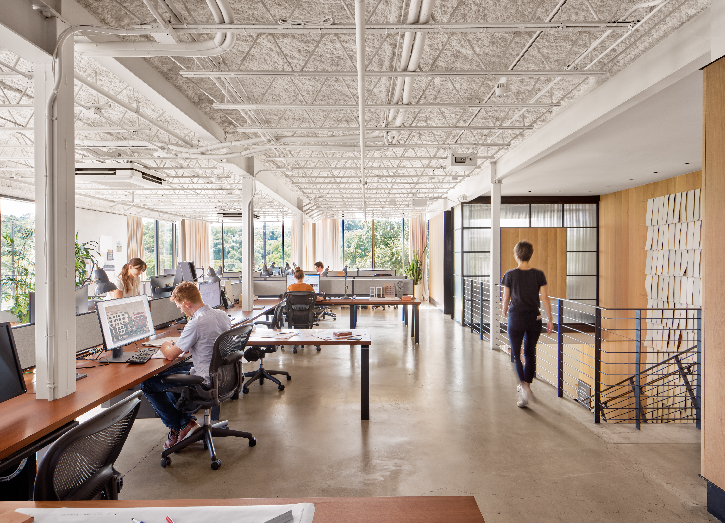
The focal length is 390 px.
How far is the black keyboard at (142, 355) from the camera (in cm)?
292.0
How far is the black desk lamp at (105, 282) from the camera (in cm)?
437.5
